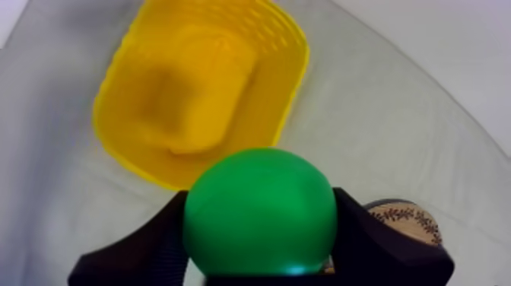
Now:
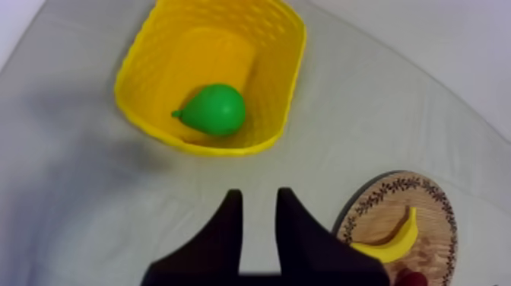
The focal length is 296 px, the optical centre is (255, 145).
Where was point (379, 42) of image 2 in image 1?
[402, 53]
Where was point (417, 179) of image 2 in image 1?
[412, 210]
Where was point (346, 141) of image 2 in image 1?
[343, 163]
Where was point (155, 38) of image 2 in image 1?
[138, 46]
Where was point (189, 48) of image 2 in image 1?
[183, 47]
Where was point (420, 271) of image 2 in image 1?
out of view
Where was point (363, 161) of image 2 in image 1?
[357, 186]
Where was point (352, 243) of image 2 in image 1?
hidden
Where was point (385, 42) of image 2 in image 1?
[409, 54]
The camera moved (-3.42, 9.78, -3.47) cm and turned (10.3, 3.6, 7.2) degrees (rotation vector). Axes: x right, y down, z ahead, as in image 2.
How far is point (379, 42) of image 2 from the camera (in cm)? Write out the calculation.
Match in image 1: (402, 53)
Lens distortion: too large to triangulate
Depth by eye ~ 52.1 cm
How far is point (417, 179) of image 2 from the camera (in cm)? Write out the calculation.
Match in image 1: (412, 210)
Lens distortion: too large to triangulate
Depth by eye ~ 47.3 cm
